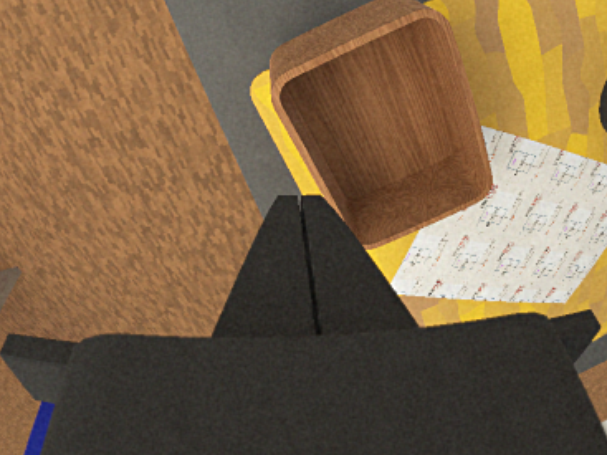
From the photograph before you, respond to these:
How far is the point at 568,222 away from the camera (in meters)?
0.432

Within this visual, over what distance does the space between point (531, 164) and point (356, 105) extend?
7.71 inches

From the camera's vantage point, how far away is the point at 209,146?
1216 mm

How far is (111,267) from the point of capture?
1501 mm

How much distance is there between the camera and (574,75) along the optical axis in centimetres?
31.9

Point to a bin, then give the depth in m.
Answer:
(384, 118), 0.330 m

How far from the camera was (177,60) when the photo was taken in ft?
3.416

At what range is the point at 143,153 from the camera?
3.969 ft

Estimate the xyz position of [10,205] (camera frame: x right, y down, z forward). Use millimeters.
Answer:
(-1061, -46, 1293)

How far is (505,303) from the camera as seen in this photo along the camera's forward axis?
509 millimetres

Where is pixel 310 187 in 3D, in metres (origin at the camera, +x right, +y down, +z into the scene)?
(0.006, -0.034, 0.370)

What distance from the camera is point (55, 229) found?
1.371m
